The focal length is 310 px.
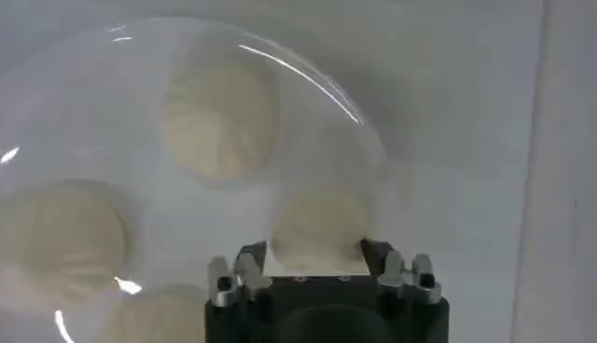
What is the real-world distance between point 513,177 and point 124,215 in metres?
0.333

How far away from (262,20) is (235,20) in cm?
2.1

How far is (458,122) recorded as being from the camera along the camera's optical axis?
0.273 m

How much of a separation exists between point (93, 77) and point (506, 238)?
1.184 ft

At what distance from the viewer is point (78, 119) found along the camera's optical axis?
0.205m

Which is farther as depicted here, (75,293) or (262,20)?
(262,20)

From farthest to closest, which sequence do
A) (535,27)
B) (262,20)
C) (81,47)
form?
(535,27) → (262,20) → (81,47)

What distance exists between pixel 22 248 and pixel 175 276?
0.094 m

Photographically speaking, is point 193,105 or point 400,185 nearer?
point 193,105

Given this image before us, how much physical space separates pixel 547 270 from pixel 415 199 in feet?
0.504

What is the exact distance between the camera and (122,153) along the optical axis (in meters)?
0.215

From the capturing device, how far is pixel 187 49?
0.211m

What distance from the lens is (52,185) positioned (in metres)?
0.203

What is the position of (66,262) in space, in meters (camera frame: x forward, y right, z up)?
(0.196, -0.153, -0.056)

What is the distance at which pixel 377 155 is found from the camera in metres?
0.242

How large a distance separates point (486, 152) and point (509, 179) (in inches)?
1.38

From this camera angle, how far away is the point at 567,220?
0.959 ft

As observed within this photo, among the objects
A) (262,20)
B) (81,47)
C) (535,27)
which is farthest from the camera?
(535,27)

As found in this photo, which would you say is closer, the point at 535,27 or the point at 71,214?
the point at 71,214

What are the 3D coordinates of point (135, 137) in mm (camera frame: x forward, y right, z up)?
(216, -118, 27)

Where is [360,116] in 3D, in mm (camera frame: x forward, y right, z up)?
(237, 47, 46)

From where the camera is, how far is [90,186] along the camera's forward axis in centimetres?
20.9

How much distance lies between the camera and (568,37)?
300 mm
